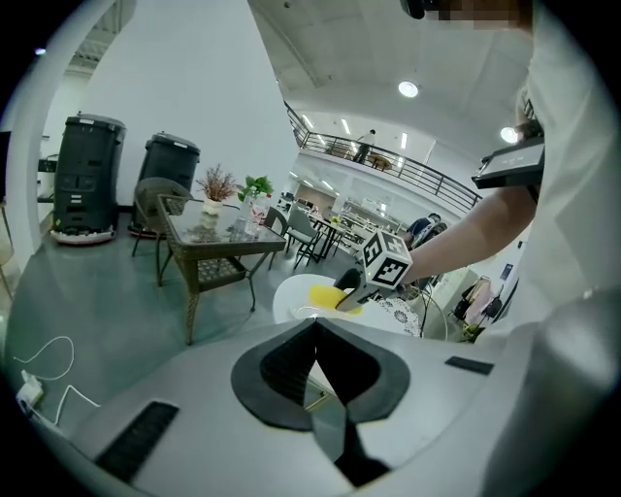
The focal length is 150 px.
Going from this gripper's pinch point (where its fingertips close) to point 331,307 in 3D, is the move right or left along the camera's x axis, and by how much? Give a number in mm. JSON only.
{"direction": "right", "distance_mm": 39}

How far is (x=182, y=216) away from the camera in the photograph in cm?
57.0

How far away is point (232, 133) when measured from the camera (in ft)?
5.904

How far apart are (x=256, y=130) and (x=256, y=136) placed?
104mm

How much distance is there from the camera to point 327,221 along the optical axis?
8.748 feet

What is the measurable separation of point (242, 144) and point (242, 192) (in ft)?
6.159

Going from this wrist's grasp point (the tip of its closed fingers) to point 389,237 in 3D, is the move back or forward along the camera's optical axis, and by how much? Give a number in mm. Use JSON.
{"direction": "forward", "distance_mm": 155}

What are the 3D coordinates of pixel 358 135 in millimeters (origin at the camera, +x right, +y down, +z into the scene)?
(1942, -4656, 5192)

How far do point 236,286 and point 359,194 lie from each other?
4.826 metres

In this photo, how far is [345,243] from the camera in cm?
490.2

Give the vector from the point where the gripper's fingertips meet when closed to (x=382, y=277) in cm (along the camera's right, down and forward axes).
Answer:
(12.0, 0.4, 13.9)

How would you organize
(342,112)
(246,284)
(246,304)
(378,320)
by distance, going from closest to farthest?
(378,320)
(246,304)
(246,284)
(342,112)

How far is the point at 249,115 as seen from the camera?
6.022 feet

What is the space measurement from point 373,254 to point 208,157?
2549 mm

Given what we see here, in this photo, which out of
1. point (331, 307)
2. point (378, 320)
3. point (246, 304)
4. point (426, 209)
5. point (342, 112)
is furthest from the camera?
point (342, 112)

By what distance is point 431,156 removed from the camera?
367.6cm

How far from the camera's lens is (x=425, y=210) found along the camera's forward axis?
368.6 centimetres

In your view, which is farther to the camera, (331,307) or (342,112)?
(342,112)

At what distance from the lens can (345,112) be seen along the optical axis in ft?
14.156

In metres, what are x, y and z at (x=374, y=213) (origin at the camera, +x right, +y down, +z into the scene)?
(2.012, -1.068, 4.534)

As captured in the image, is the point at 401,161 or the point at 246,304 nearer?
the point at 246,304

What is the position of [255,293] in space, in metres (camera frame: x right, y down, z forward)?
(-0.544, 0.461, 1.321)

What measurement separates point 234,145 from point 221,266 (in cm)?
215.1

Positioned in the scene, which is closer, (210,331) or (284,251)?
(210,331)

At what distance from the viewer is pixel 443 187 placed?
3.359 meters

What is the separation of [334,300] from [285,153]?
3559 mm

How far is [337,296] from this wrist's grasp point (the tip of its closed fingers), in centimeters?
25.7
